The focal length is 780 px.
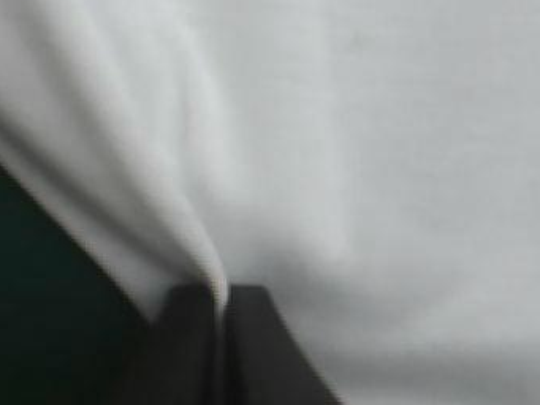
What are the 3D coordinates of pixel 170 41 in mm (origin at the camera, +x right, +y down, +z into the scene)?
(-15, -24, 114)

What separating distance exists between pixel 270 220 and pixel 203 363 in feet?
0.098

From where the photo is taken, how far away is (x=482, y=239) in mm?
130

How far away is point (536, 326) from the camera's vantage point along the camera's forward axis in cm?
13.0

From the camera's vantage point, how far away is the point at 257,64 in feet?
0.385

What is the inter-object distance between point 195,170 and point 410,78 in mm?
37

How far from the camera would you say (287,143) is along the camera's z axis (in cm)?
11.9

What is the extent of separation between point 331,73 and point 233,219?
0.027 metres

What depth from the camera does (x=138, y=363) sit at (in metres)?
0.091

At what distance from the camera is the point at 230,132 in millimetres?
117

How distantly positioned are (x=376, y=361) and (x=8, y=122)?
6.7cm

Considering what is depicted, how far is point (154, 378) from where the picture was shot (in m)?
0.090

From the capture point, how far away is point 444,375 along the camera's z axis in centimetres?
13.0

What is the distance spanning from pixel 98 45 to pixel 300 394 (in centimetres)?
5.5

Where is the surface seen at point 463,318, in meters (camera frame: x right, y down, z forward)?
(0.030, 0.018, 0.128)

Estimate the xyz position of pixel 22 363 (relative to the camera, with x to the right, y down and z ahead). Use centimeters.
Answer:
(-3.8, 2.4, 12.0)

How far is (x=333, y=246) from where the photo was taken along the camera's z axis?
12.2 centimetres

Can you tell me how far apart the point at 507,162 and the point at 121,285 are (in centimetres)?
6.4
